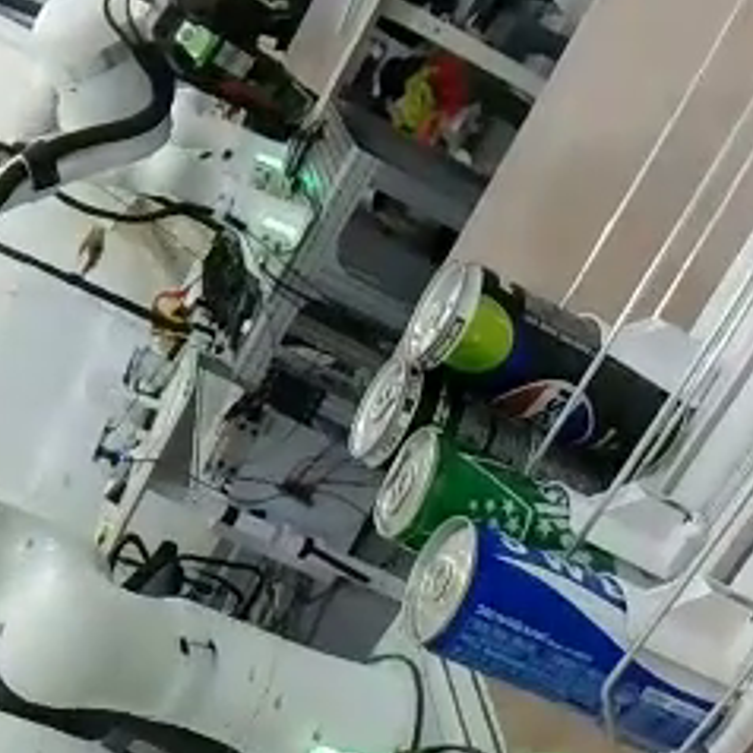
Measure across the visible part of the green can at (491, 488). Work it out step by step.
True size ≈ 8.2 cm
Endpoints: (381, 488), (564, 488)
Size in pixels = 564 − 381 = 183 px
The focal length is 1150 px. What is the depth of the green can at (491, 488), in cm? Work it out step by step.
Depth = focal length × true size ÷ size in pixels = 1150 × 8.2 ÷ 183 = 51.5 cm
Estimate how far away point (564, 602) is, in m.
0.408
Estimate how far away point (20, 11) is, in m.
4.000
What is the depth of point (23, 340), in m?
2.818
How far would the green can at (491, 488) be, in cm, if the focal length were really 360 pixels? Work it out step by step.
Depth = focal length × true size ÷ size in pixels = 360 × 8.2 ÷ 183 = 16.1 cm
